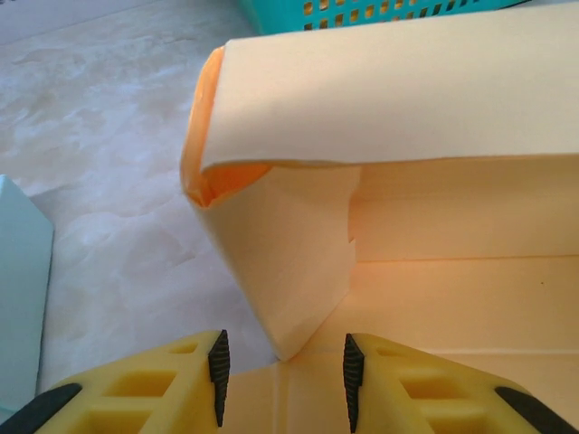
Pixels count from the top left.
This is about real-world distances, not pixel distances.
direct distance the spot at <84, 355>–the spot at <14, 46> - 38.1 centimetres
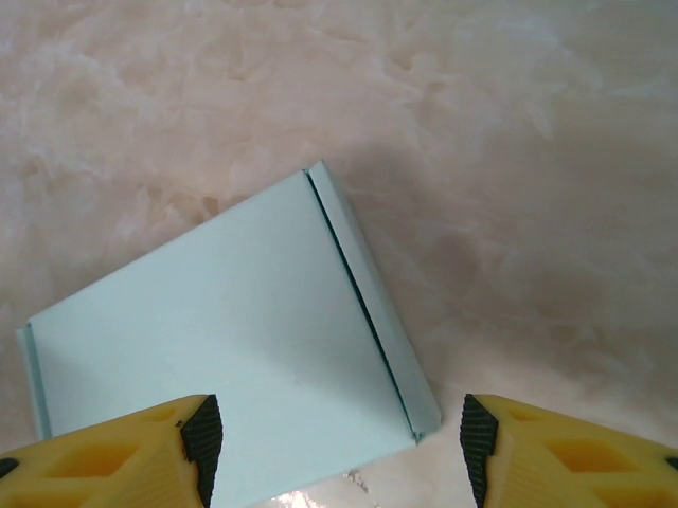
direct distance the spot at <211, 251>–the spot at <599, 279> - 14.8 centimetres
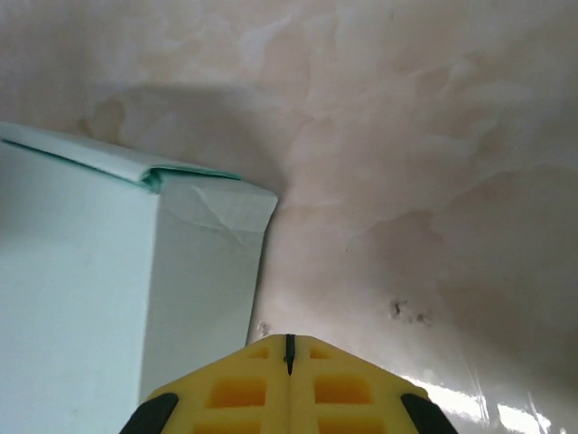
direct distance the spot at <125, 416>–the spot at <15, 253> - 8.0 centimetres
